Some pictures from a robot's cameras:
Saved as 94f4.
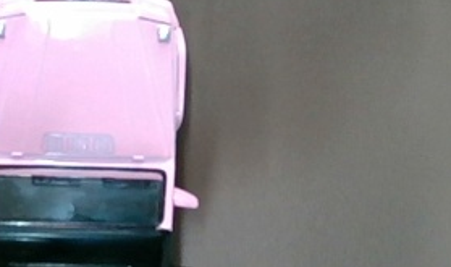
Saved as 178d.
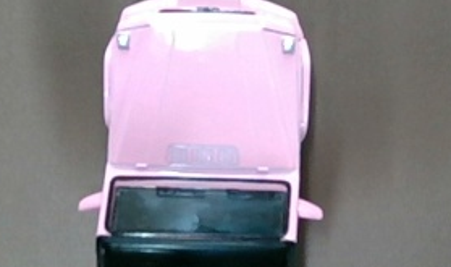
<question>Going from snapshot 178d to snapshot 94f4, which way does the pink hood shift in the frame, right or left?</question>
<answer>left</answer>
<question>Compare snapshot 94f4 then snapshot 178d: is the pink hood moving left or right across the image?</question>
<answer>right</answer>
